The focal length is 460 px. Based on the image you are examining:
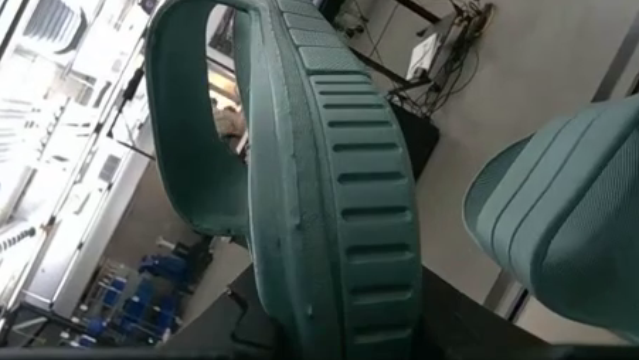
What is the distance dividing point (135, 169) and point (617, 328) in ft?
14.918

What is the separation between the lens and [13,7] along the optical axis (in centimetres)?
216.3

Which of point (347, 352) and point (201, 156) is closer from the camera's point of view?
point (347, 352)

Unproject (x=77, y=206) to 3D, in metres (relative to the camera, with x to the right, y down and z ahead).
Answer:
(-2.317, 0.251, 4.214)

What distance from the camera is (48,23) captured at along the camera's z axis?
3376mm

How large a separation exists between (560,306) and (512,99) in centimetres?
232.0

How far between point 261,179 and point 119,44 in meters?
4.625

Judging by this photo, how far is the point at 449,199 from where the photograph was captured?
2.400 meters

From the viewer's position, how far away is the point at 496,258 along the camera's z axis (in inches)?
9.73

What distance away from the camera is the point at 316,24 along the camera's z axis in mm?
93

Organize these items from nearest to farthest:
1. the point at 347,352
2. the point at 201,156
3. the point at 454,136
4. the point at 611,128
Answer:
the point at 347,352, the point at 201,156, the point at 611,128, the point at 454,136

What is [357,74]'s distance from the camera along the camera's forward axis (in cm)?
8.2

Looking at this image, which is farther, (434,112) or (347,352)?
(434,112)

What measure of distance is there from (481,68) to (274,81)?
9.446ft

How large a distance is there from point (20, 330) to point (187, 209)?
5030 millimetres

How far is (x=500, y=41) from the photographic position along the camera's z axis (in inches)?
104.82

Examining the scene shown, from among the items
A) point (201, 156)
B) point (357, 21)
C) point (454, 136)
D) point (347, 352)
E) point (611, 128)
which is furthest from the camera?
point (357, 21)

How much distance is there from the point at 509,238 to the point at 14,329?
5.065 metres

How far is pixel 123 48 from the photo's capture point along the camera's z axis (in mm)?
4134

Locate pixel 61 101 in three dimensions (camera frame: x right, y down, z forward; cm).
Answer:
(-239.0, -72.9, 405.8)

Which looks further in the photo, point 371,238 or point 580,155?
point 580,155

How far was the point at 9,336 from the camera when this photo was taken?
4.081m

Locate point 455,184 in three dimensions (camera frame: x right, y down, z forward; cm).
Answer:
(69.5, 2.5, 242.2)
